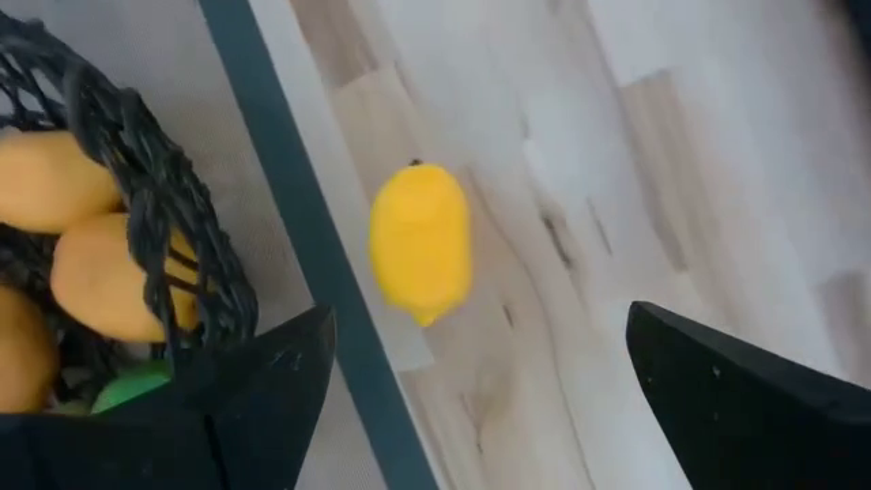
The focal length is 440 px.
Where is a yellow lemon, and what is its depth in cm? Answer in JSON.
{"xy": [59, 189], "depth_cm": 19.9}
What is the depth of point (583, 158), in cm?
21.1
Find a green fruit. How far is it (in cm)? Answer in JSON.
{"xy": [146, 376], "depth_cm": 20.4}
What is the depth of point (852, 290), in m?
0.197
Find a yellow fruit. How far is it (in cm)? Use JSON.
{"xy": [418, 233], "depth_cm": 18.3}
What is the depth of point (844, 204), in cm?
19.5
